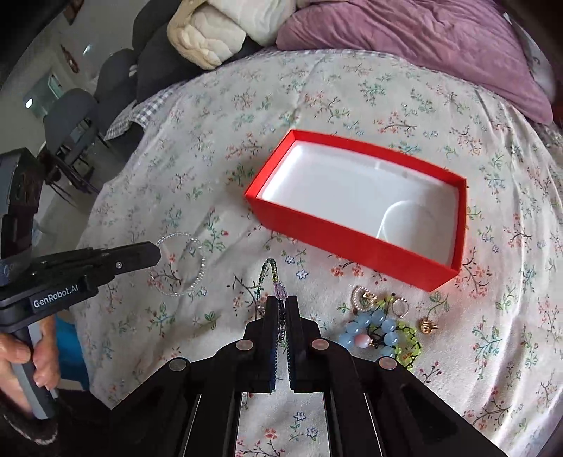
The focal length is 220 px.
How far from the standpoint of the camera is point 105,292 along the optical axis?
0.230 meters

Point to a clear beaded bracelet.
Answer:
(181, 264)

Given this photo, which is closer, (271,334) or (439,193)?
(271,334)

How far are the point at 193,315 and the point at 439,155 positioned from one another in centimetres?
34.0

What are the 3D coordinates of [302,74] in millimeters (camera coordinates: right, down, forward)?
(36, -309, 295)

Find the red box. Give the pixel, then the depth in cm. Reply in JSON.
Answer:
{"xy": [352, 243], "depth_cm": 15.6}

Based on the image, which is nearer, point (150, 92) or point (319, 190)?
point (319, 190)

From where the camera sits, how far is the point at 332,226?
0.150 metres

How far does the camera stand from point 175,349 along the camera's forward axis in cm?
18.1

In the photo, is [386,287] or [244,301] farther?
[244,301]

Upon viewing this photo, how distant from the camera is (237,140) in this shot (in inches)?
11.43

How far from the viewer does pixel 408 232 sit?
15.4cm

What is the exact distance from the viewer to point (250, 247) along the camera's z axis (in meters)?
0.216

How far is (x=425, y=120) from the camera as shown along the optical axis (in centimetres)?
21.9

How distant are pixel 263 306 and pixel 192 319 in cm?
7.7

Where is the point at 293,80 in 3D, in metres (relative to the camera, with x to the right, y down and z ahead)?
(0.020, -0.292, 0.296)

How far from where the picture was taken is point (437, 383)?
117 mm

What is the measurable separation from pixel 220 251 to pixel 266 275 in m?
0.058

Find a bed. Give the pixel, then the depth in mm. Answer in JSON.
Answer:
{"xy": [387, 91], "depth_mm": 239}

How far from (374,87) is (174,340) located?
0.433m
